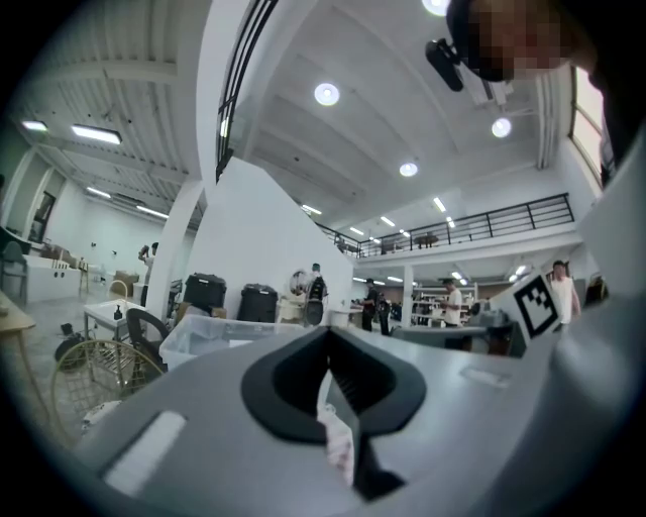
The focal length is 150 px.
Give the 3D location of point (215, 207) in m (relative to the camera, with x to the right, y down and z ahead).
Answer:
(-2.127, -0.853, 2.535)

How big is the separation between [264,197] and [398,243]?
16.476 feet

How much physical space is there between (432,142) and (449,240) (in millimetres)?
3318

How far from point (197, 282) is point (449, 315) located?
4.339 m

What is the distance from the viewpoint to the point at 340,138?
182.72 inches

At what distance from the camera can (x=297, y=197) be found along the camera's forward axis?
8043mm

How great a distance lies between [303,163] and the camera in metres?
5.827

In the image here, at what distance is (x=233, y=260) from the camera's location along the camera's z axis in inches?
103.79

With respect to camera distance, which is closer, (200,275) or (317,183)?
(200,275)

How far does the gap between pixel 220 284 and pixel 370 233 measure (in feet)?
30.714

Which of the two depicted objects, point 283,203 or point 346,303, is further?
point 346,303

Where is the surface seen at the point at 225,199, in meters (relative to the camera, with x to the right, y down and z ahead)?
(-2.000, -1.047, 2.669)

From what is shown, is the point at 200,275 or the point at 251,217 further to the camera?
the point at 251,217

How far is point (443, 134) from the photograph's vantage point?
337.8 centimetres

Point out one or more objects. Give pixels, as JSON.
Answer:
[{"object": "railed mezzanine", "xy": [504, 219]}]

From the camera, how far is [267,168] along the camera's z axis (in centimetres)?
619.4

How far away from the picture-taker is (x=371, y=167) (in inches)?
219.86

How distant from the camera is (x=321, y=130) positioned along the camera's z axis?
442.1 cm
